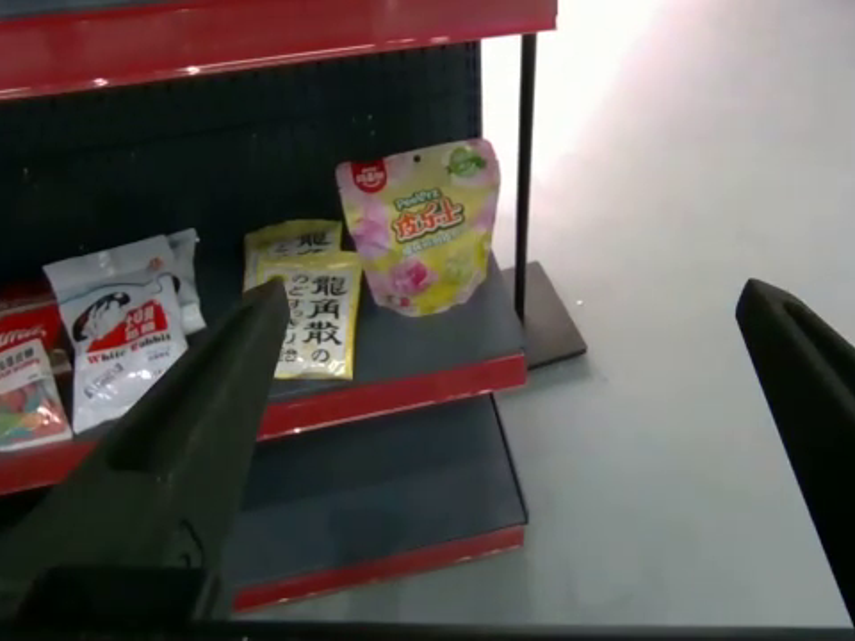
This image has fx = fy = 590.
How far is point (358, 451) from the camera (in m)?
1.070
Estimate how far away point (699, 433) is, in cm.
123.4
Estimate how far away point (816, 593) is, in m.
1.043
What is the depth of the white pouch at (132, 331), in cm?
63.8
